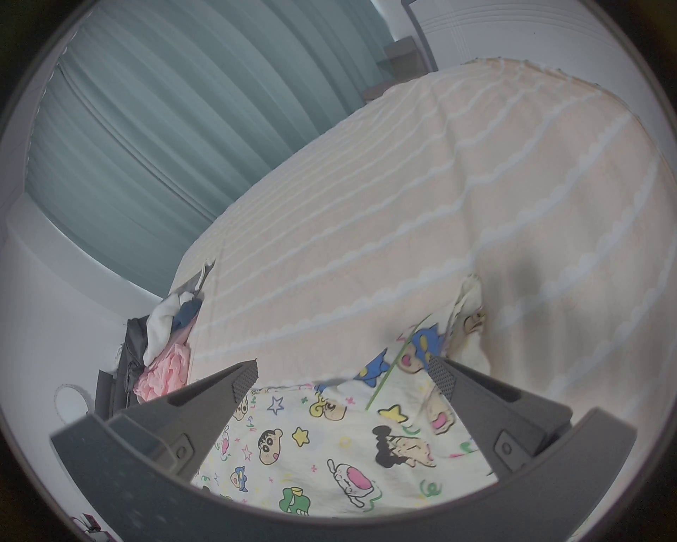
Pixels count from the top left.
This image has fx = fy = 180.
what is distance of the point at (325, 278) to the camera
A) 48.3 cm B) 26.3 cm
B
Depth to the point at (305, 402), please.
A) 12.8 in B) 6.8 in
B
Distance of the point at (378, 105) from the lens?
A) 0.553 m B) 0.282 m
A
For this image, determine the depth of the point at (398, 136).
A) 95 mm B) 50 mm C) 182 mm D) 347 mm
D
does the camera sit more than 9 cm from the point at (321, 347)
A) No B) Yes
B
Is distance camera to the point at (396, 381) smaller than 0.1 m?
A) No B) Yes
A
